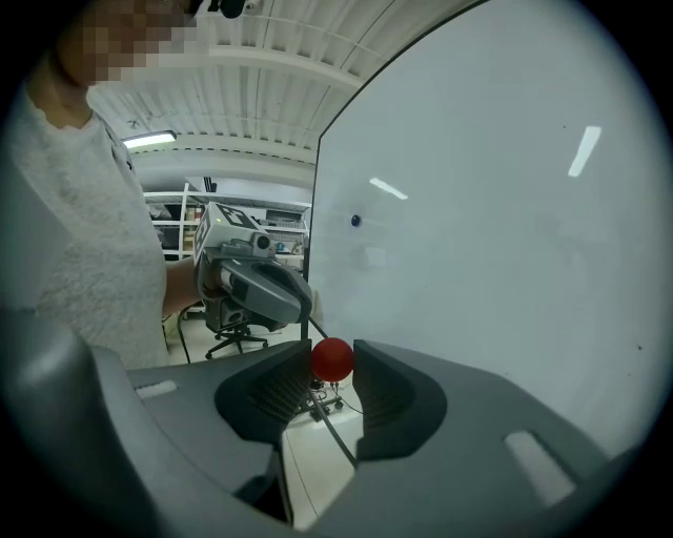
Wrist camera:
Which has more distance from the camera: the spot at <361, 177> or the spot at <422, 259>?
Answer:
spot at <361, 177>
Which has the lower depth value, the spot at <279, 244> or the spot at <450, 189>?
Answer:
spot at <450, 189>
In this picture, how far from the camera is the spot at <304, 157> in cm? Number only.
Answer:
242.7
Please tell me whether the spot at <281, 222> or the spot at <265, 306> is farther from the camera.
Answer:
spot at <281, 222>
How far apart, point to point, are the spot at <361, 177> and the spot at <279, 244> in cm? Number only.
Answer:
213.5
